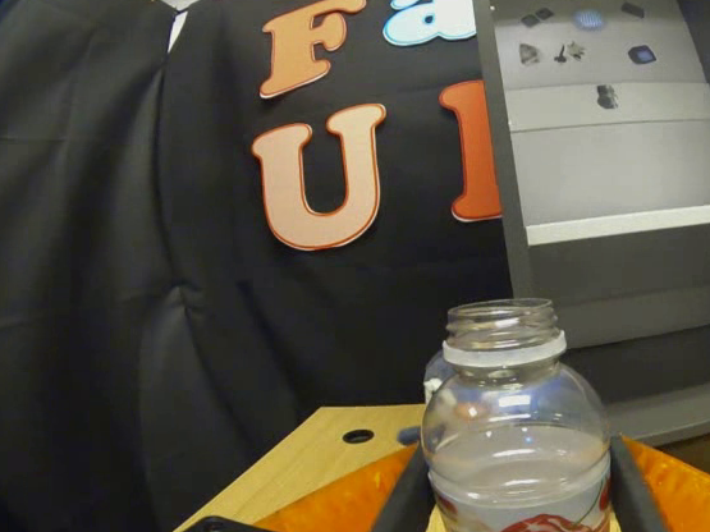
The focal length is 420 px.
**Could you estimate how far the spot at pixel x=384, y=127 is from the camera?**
73.9 centimeters

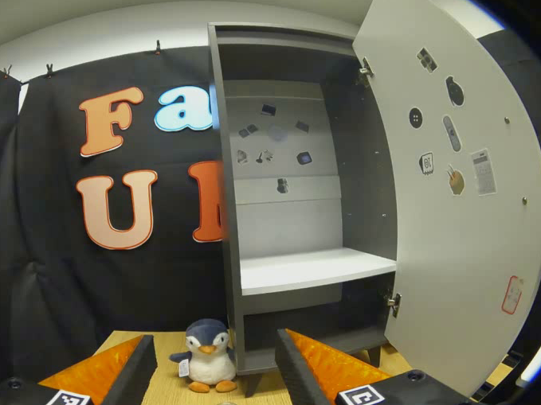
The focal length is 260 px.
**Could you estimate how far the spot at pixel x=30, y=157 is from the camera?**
51.3 centimeters

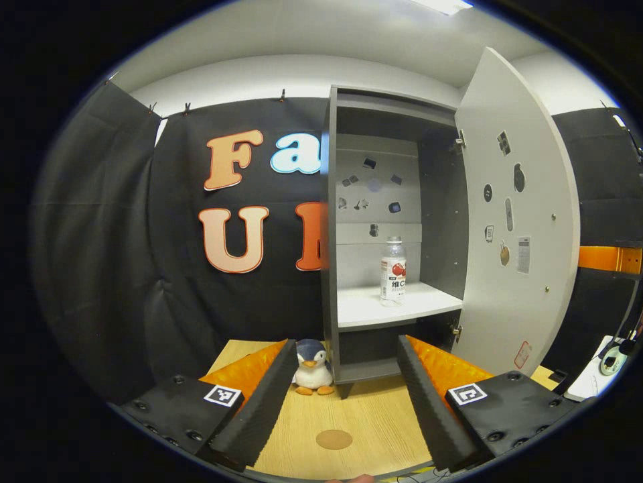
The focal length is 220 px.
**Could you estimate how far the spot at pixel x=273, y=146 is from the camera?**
88.5 centimeters

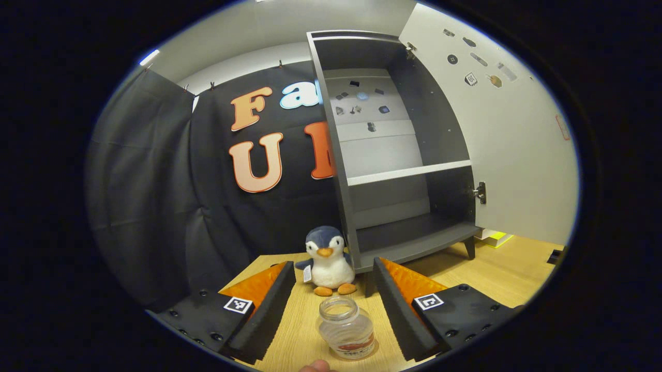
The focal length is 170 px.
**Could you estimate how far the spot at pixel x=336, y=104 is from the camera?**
54.5 centimeters

